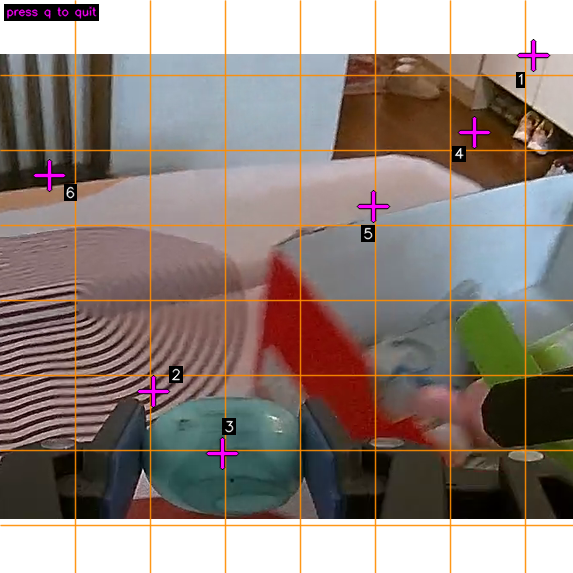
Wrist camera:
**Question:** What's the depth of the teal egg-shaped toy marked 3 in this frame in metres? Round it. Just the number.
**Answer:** 0.14

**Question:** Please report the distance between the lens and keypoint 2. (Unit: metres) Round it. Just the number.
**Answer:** 0.39

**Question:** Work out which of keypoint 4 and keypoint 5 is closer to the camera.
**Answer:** keypoint 5

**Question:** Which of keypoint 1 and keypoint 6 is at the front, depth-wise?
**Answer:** keypoint 6

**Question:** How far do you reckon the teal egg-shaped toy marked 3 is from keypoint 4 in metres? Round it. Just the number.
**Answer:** 2.64

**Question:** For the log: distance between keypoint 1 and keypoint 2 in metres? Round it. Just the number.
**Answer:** 2.38

